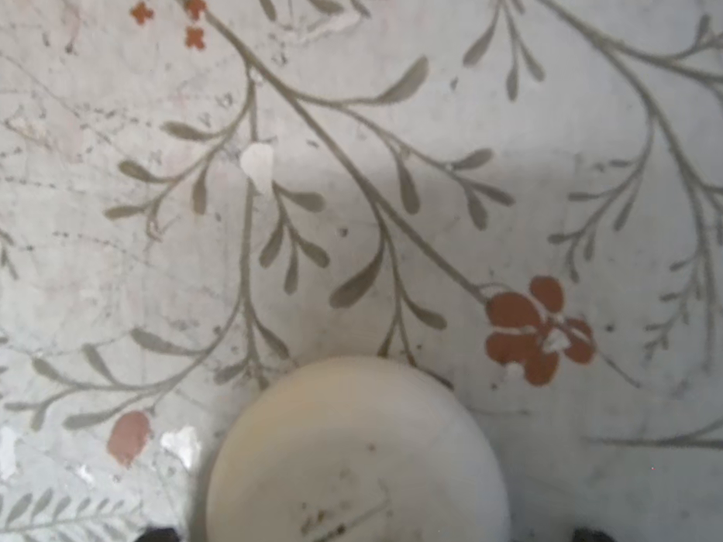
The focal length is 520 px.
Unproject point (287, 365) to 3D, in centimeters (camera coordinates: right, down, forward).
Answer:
(-1.4, 1.7, 10.0)

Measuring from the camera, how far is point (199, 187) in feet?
0.32

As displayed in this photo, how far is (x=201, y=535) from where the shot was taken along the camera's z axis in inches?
4.17

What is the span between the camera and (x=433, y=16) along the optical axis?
0.298ft

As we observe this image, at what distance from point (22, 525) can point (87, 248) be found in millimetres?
56

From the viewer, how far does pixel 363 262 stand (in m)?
0.10

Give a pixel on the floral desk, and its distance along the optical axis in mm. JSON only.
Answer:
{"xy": [704, 49], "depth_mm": 86}

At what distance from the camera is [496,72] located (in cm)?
9.1

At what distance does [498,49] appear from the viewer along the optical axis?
0.296 ft

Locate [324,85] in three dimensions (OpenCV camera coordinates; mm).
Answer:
(-7, -31, 94)

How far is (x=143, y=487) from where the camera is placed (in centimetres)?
10.6

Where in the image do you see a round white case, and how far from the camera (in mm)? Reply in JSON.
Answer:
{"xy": [358, 524], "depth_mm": 79}

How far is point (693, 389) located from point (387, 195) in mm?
64

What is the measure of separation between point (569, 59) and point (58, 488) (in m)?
0.12

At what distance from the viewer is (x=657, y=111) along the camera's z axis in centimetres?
8.8

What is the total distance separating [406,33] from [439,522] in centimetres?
7.6
